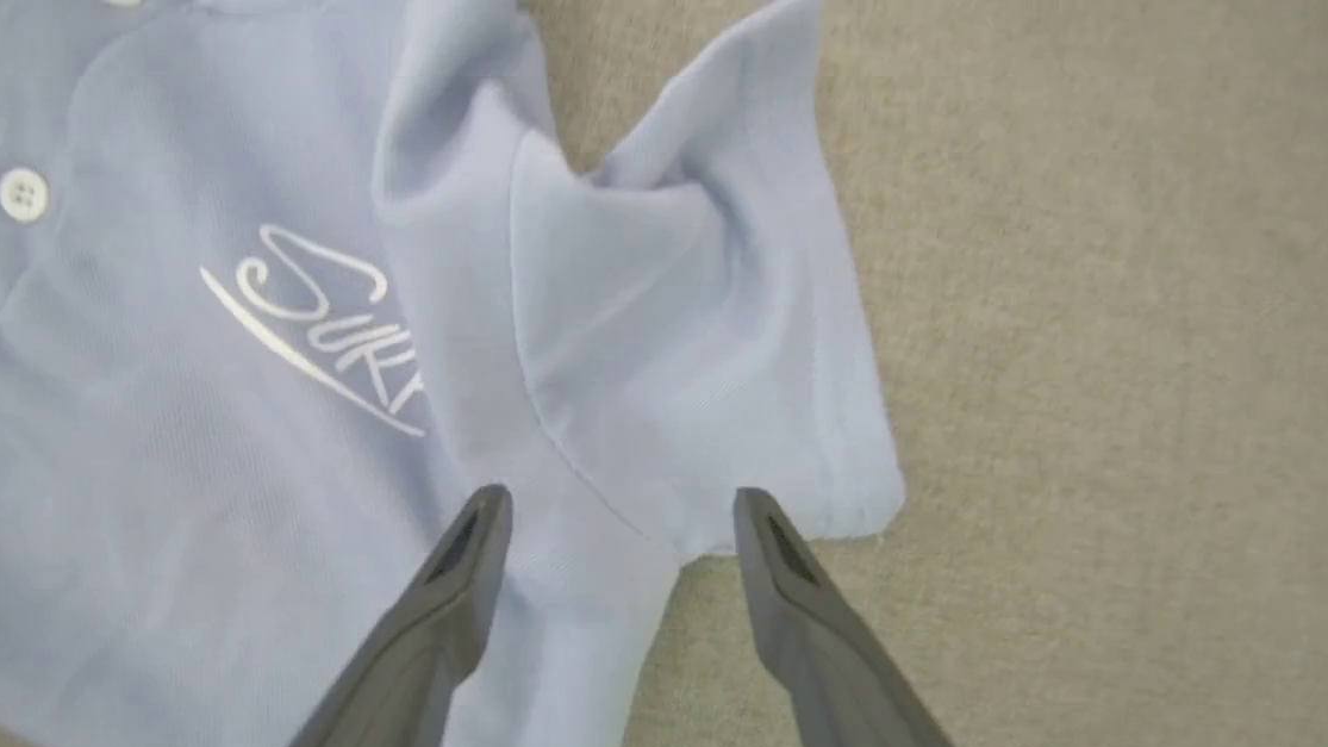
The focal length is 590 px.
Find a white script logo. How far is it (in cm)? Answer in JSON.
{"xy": [351, 341], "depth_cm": 14.2}
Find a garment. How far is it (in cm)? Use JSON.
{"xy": [267, 305], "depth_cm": 14.0}
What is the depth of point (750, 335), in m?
0.145
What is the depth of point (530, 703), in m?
0.139
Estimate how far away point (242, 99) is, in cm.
14.6
